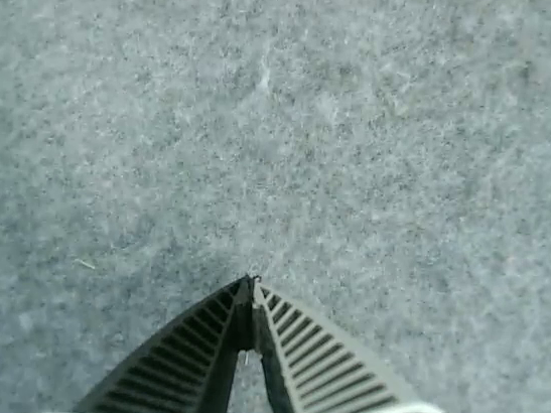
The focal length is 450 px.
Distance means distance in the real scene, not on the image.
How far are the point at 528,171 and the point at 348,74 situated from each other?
63mm

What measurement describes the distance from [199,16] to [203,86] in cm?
2.4

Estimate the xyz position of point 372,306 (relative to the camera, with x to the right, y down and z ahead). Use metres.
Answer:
(0.029, 0.030, 0.135)

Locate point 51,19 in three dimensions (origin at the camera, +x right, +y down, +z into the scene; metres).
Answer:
(-0.075, -0.062, 0.155)

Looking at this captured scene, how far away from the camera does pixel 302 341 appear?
0.328ft

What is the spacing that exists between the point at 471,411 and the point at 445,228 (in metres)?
0.05

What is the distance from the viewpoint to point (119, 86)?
15.0 centimetres

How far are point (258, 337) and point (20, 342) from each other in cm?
7.6

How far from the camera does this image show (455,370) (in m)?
0.13

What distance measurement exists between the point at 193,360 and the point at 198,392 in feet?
0.03

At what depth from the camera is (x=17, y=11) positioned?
15.6 cm

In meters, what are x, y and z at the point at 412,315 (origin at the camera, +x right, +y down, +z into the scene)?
(0.041, 0.032, 0.134)

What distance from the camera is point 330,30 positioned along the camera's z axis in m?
0.15

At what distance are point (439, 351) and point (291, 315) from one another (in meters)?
0.05

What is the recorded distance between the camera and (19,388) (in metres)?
0.14

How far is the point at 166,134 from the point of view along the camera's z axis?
146 millimetres

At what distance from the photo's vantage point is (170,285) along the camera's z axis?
139mm

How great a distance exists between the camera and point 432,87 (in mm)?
144

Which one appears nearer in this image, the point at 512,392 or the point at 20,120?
the point at 512,392
